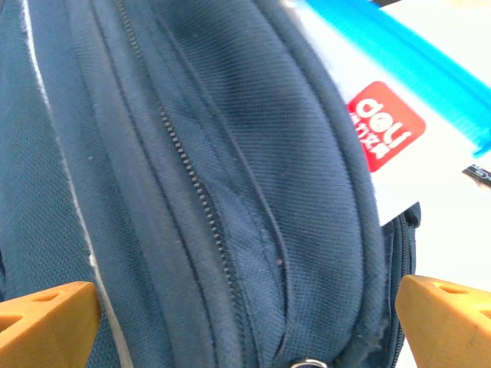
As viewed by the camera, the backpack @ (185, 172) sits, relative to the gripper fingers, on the left.
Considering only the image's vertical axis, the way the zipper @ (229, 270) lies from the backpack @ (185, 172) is down.
